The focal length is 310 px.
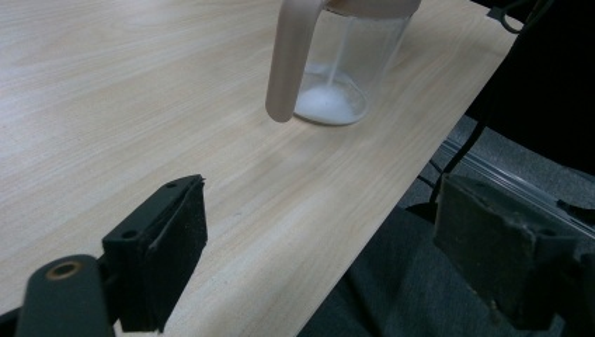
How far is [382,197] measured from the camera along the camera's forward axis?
179mm

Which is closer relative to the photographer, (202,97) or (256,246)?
(256,246)

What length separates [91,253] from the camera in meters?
0.129

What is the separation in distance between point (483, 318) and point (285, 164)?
0.216 m

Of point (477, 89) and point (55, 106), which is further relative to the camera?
point (477, 89)

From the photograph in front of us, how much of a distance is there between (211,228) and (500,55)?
1.194ft

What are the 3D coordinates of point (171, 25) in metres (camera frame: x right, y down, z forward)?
(-0.109, -0.124, 0.263)

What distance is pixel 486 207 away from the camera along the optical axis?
0.076 metres

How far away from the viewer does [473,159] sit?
1142mm

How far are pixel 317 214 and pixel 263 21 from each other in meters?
0.222

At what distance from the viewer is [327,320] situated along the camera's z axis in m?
0.237

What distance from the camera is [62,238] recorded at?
132mm

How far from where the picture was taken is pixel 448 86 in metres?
0.276

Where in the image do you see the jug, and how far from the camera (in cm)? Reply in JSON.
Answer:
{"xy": [330, 66], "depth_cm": 17.7}

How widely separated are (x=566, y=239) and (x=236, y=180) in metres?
0.139

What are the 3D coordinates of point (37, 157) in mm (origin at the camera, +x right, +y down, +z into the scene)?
(-135, -6, 156)

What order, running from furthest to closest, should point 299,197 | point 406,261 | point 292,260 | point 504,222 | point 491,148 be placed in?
point 491,148 → point 406,261 → point 299,197 → point 292,260 → point 504,222

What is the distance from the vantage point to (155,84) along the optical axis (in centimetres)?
20.9
